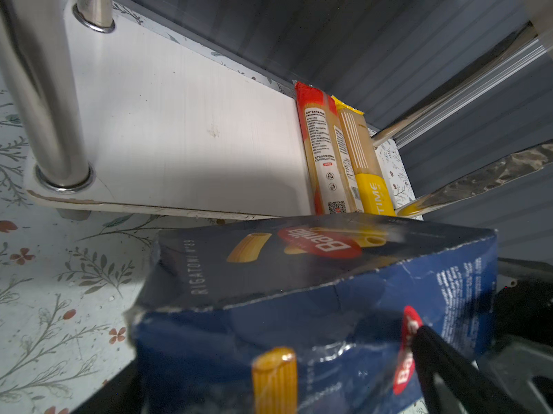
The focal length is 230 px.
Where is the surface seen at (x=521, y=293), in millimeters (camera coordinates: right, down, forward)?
(180, 59, 153)

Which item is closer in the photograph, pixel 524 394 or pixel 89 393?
pixel 524 394

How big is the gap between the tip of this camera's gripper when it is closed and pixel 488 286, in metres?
0.11

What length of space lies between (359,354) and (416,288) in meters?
0.04

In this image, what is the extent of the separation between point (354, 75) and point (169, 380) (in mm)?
632

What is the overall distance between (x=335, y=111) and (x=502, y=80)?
561 mm

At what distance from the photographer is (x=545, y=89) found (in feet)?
1.64

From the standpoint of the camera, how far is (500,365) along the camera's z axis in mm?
94

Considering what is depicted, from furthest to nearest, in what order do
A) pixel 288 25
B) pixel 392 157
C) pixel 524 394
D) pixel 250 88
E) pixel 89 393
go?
pixel 392 157
pixel 288 25
pixel 250 88
pixel 89 393
pixel 524 394

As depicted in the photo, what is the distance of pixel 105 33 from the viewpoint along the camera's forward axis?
0.792 feet

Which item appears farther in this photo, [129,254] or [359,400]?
[129,254]

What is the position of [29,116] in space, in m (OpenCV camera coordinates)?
(-0.115, -0.040, 0.121)

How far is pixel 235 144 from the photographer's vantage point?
0.28m

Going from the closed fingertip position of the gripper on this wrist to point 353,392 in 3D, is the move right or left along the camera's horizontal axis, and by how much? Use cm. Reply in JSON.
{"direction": "right", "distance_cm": 2.0}

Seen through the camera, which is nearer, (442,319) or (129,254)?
(442,319)

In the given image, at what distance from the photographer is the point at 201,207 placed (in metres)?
0.23

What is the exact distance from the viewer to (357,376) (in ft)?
0.27

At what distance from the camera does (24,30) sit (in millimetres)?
89

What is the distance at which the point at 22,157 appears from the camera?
228mm

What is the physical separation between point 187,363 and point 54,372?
0.20 m

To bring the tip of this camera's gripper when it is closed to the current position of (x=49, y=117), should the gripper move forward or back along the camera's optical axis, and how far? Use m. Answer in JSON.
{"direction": "forward", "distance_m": 0.030}

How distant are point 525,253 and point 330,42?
649mm

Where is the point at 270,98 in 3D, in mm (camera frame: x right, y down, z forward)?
(-6, -151, 347)

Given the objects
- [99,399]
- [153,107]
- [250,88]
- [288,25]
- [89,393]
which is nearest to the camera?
[99,399]

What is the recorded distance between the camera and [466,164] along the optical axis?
0.63 m

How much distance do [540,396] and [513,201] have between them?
65.9 cm

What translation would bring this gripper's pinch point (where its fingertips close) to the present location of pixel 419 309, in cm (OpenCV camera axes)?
(5.3, -1.0, 0.1)
